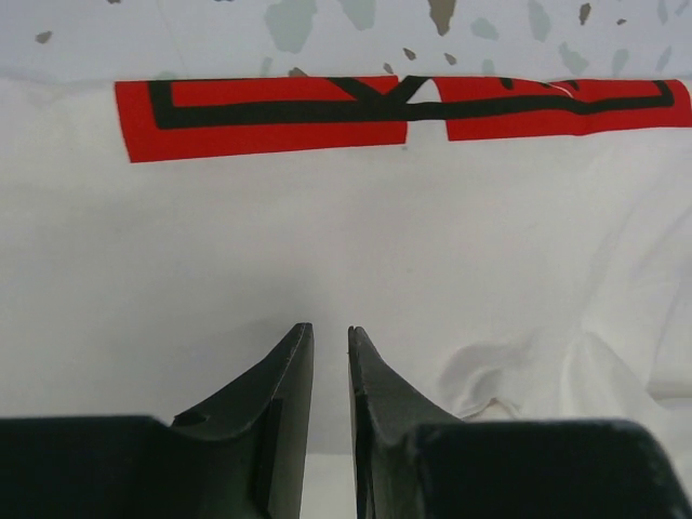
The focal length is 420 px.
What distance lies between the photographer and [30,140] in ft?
0.466

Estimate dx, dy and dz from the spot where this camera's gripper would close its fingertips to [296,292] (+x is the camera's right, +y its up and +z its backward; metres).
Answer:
(-0.015, 0.012, -0.029)

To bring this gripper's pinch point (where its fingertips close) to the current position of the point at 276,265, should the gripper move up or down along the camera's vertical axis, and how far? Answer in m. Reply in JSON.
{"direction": "up", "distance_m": 0.023}

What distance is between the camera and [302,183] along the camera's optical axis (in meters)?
0.172

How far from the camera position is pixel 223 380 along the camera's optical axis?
0.172 metres

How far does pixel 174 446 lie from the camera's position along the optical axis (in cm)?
3.8

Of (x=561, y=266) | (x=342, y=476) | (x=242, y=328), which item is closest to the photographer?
(x=242, y=328)

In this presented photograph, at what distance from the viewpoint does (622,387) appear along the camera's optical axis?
0.242 m

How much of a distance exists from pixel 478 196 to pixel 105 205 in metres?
0.155

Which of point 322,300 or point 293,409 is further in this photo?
point 322,300

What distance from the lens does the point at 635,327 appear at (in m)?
0.239

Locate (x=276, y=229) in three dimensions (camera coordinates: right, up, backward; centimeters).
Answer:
(-3.1, 1.3, -17.1)

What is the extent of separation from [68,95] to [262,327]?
108mm

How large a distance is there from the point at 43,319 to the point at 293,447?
0.116 m

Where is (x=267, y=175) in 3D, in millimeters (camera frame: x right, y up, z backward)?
(-34, 35, -167)

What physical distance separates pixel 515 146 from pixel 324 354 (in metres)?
0.131

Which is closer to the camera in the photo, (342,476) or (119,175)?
(119,175)

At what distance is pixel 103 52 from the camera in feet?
0.475

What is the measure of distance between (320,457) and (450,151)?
0.492ft

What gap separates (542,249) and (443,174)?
2.65 inches

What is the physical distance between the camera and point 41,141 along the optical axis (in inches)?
5.63

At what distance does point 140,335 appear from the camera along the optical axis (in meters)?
0.161

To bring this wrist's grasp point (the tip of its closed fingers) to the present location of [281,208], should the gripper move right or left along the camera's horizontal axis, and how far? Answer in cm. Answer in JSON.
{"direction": "left", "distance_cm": 2.1}

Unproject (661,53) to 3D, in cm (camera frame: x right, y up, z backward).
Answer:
(16.1, 11.0, -21.8)

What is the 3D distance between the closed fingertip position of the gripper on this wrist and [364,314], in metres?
0.041

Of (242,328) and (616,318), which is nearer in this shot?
(242,328)

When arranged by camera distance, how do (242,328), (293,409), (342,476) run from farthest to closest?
(342,476) > (242,328) > (293,409)
